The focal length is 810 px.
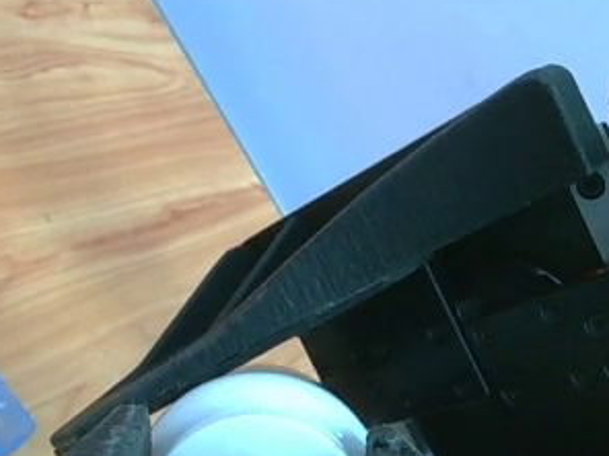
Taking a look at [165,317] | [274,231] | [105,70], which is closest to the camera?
[274,231]

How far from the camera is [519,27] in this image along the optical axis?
0.697 meters

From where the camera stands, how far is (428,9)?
0.721 metres

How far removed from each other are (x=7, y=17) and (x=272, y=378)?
44.8 cm

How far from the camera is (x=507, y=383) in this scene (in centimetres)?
17.9

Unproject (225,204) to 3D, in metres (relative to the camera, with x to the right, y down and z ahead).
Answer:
(-0.062, -0.017, 0.633)

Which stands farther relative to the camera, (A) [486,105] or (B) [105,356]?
(B) [105,356]

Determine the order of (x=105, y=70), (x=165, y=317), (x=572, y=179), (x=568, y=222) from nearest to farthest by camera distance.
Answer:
(x=572, y=179)
(x=568, y=222)
(x=165, y=317)
(x=105, y=70)

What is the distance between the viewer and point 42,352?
1.309 feet

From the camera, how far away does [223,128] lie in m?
0.697

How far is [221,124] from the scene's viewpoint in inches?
27.49

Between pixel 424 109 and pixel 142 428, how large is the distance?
63.3 centimetres

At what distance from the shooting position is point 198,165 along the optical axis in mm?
631

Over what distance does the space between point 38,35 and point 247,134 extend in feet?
0.951

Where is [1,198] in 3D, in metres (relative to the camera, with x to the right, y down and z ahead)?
(-0.165, -0.016, 0.434)

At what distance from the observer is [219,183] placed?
64.1 cm

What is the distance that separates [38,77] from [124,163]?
7.7 cm

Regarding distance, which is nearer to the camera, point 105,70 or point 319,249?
point 319,249

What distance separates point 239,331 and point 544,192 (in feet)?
0.208

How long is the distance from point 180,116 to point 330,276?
50.6 centimetres

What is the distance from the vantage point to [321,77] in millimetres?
768

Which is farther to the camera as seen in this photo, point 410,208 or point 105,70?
point 105,70

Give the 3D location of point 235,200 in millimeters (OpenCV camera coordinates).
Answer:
(-56, -21, 649)
